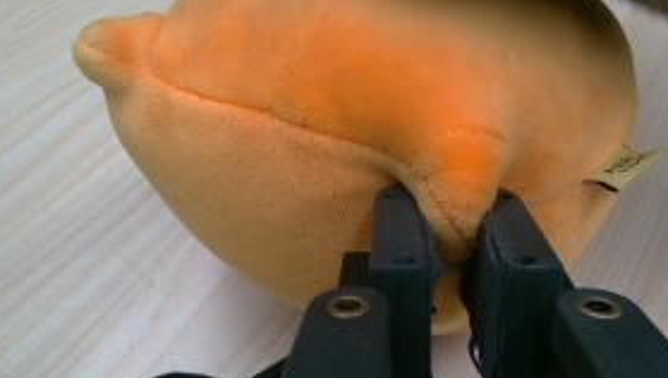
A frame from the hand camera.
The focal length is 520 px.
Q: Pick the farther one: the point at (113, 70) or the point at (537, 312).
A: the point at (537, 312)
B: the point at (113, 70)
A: B
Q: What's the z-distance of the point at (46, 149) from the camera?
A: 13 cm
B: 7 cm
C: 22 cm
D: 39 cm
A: C
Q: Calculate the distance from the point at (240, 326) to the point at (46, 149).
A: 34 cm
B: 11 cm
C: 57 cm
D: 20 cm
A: B
